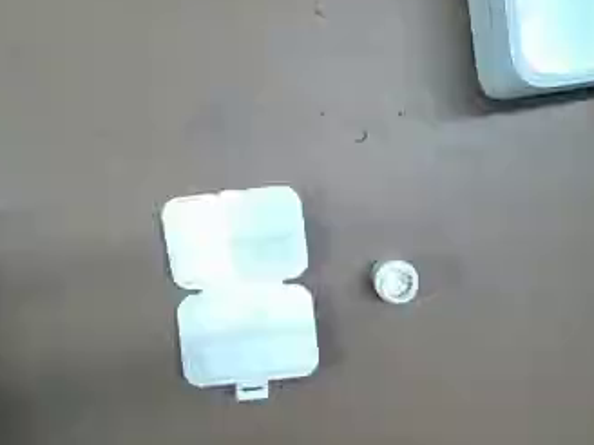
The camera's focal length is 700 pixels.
[request] Give me the range from the camera to the spot at [540, 274]. Give it in centimetres.
[reply] 57.0
[request] Given 20 centimetres, is the spot at [154, 84] nearer the camera than that? Write 1 for yes and 0 for no.
[reply] 0
[request] Find the depth of the spot at [330, 368]. Give it in centimetres.
[reply] 58.0
[request] Quick check: how far is the spot at [448, 348] from the spot at [573, 56]? Give it in centimetres.
[reply] 25.0
[request] What's the depth to the spot at [573, 56]? Give it in centimetres.
[reply] 54.6
[request] How far is the spot at [154, 84] away from the spot at [540, 274]? Give it in centimetres.
[reply] 34.8
